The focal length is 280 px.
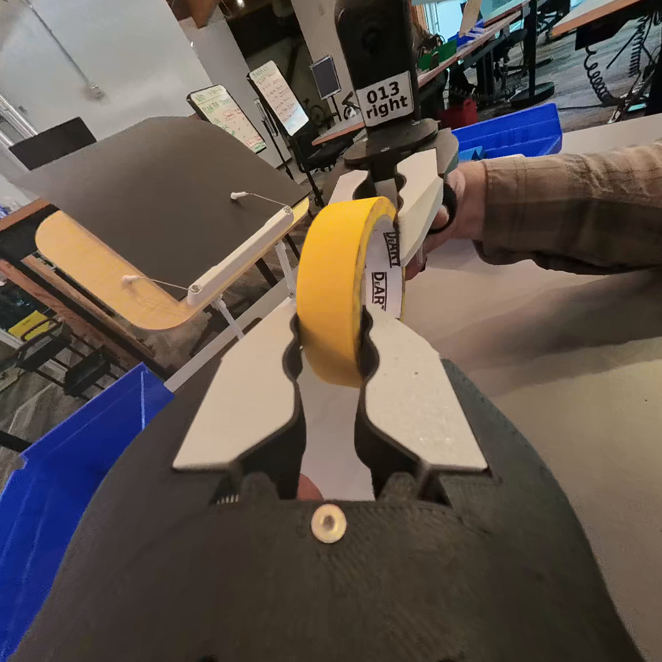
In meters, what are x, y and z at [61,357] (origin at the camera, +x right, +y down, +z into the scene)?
(-3.117, 0.309, 3.213)

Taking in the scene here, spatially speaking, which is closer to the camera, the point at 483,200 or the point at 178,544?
the point at 178,544

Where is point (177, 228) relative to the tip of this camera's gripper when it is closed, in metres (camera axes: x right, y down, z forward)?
(-0.221, -0.137, 0.257)

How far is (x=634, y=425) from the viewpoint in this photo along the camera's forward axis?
21.8cm

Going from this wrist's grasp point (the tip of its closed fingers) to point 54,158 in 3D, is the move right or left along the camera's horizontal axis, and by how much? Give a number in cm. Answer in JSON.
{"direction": "left", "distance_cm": 122.9}

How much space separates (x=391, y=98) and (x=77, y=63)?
15.783ft

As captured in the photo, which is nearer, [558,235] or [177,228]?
[558,235]

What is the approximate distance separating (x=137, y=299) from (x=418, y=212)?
1.173 feet

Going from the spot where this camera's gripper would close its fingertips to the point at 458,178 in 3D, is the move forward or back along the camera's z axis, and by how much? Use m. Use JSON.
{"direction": "forward", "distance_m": 0.096}

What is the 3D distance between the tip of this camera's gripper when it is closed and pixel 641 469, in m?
0.255

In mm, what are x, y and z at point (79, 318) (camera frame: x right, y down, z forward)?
(-1938, -100, 2140)

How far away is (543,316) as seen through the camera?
1.042ft

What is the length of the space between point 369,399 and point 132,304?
0.381 metres

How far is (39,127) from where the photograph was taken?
2953 mm

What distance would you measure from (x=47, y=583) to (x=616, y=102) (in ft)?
10.566

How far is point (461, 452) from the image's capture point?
64 mm

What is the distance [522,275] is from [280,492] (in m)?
0.398

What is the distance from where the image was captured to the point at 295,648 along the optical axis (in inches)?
1.45

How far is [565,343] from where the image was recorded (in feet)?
0.938

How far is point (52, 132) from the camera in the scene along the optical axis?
1.196 metres

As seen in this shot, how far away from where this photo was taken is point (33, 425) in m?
2.600

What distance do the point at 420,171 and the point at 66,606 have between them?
0.703 ft

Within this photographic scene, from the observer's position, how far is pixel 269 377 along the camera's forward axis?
8.5cm

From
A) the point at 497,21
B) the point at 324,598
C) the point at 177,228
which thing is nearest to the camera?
the point at 324,598

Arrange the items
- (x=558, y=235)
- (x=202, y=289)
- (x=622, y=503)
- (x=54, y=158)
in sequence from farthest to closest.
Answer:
(x=54, y=158)
(x=202, y=289)
(x=558, y=235)
(x=622, y=503)

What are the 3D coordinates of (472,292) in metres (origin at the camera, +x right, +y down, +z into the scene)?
(0.199, -0.055, 0.391)

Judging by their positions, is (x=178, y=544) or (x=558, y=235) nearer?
(x=178, y=544)
